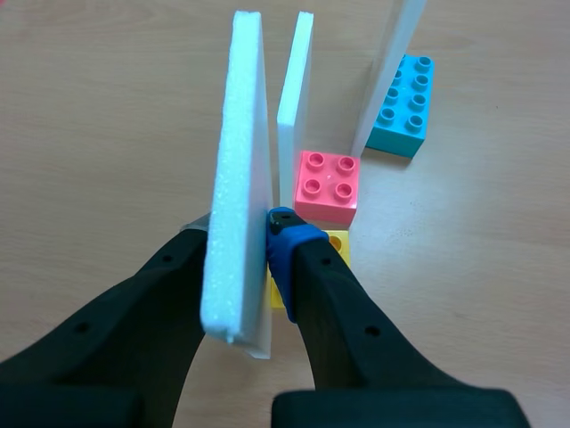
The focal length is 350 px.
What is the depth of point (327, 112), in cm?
23.5
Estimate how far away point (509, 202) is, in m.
0.210
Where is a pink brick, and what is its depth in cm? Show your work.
Pixel: (327, 183)
Endpoints: (323, 221), (332, 154)
Span in pixels = sqrt((332 - 323)^2 + (221 - 154)^2) = 68 px
Real span ≈ 3.7 cm
Distance from the camera = focal length * real span / span in pixels = 350 * 3.7 / 68 = 19.0 cm
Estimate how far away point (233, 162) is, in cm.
7.6
